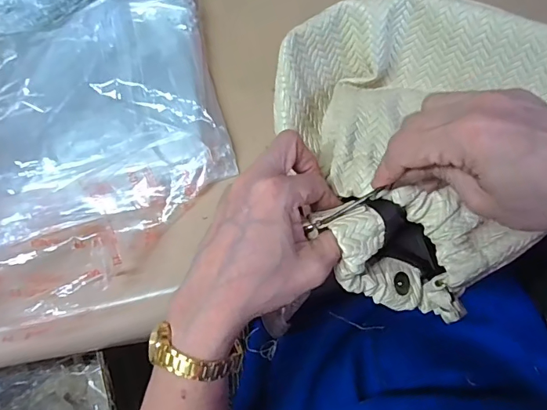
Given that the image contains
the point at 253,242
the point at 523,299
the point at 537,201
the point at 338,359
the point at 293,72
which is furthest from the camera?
the point at 523,299

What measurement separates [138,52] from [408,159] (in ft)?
1.021

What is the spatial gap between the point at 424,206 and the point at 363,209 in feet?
0.152

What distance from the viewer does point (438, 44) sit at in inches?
14.11

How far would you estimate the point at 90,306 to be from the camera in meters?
0.352

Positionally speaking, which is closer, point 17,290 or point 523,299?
point 17,290

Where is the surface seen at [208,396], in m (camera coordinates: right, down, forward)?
(-0.038, 0.113, 0.265)

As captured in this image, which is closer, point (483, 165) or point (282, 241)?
point (483, 165)

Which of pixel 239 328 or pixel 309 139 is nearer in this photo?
pixel 239 328

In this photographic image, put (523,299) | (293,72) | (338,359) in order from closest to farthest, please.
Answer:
(293,72)
(338,359)
(523,299)

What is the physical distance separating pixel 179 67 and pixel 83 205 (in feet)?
0.523

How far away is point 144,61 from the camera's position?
1.417 ft

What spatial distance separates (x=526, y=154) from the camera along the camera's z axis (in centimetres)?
21.6

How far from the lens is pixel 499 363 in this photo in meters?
0.385

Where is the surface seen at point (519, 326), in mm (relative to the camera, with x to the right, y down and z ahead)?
(250, 123, 448)

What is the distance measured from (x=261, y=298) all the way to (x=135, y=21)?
332mm

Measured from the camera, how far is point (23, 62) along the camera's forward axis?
418mm

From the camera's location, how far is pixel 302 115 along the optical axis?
35.4 centimetres

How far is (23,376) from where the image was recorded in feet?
2.338

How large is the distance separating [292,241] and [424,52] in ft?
0.714

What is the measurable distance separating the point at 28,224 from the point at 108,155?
0.093m

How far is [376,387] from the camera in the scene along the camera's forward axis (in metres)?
0.351

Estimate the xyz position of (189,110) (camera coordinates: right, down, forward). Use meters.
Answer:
(-0.078, -0.088, 0.405)
